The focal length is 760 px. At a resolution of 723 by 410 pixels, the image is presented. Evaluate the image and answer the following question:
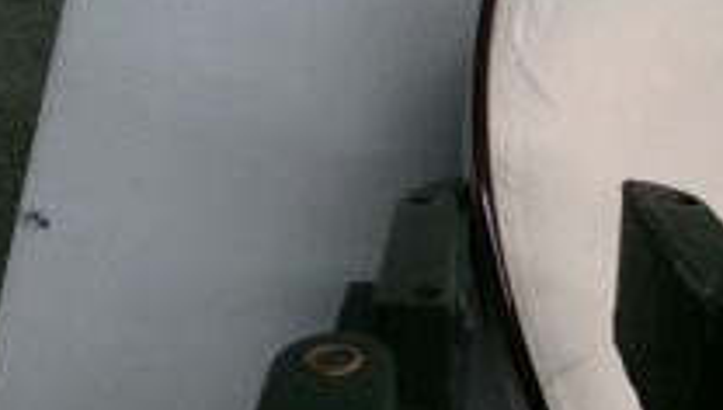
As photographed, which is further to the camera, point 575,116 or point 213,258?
point 575,116

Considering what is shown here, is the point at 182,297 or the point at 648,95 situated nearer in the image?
the point at 182,297

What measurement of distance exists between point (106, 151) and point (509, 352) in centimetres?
6.4

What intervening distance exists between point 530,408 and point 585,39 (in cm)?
8.6

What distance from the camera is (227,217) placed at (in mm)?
114

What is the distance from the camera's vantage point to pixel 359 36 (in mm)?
132

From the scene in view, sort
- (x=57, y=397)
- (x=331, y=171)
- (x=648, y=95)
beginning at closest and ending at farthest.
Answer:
1. (x=57, y=397)
2. (x=331, y=171)
3. (x=648, y=95)

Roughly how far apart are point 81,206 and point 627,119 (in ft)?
0.317

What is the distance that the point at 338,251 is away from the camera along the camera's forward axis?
118 millimetres

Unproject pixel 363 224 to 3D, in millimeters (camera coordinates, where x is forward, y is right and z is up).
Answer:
(121, 1, -3)

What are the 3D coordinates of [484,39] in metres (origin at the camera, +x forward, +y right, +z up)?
(0.089, 0.015, 0.020)

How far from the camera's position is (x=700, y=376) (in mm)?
68

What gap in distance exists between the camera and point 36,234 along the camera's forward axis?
0.103m

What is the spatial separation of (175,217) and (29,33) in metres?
0.784

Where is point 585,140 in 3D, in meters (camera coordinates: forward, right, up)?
(0.135, 0.041, 0.012)

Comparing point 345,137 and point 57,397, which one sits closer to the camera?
point 57,397

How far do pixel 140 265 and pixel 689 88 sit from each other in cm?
11.4

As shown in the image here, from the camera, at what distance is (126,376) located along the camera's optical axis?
102 millimetres

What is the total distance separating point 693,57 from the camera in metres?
0.155

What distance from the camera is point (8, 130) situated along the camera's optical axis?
2.560 ft

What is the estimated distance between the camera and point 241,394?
0.107 m

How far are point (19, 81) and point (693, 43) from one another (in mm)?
761

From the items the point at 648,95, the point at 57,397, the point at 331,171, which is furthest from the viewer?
the point at 648,95
